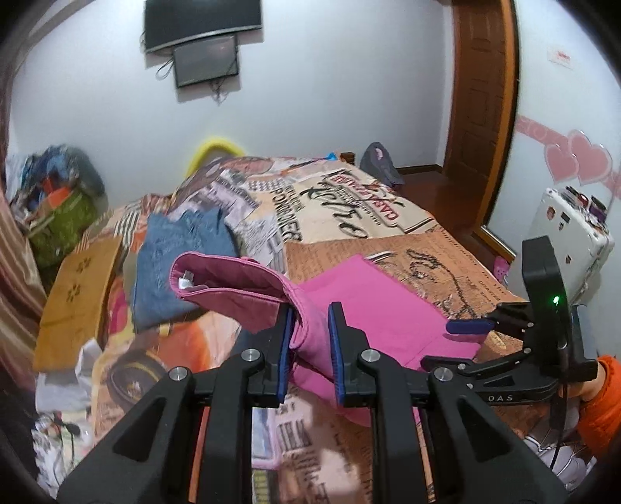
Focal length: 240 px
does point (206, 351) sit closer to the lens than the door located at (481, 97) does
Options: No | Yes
Yes
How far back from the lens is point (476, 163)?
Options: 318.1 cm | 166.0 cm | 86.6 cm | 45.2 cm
166.0 cm
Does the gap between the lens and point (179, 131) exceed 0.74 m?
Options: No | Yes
Yes
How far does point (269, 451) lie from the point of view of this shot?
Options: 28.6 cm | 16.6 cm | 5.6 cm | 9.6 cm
16.6 cm
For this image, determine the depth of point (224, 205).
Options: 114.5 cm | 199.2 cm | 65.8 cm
65.8 cm
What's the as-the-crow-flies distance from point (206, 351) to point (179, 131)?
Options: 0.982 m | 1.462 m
1.462 m
